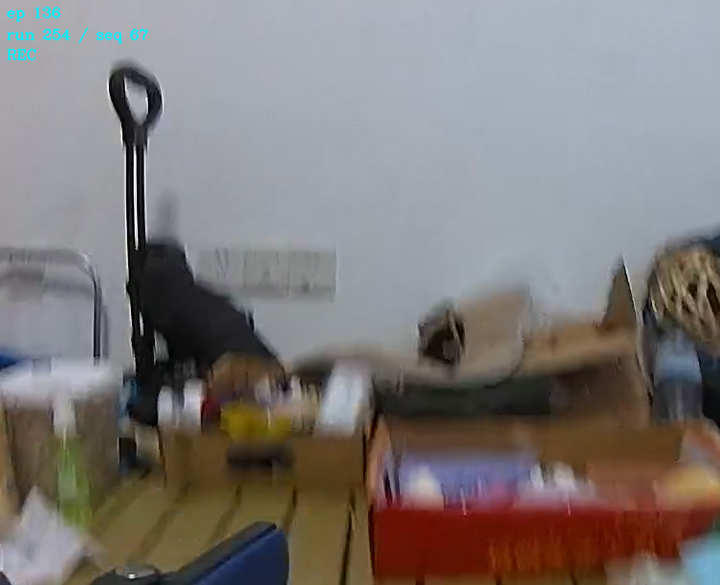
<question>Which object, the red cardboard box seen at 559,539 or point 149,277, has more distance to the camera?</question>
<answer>point 149,277</answer>
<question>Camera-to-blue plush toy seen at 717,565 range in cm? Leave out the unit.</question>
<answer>43.4</answer>
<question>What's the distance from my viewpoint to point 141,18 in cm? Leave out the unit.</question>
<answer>129.7</answer>
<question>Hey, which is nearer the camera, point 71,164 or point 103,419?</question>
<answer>point 103,419</answer>
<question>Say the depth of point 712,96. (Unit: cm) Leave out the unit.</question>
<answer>125.0</answer>
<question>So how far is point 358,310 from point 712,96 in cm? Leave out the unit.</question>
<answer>80.9</answer>
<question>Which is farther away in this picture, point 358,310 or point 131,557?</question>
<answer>point 358,310</answer>
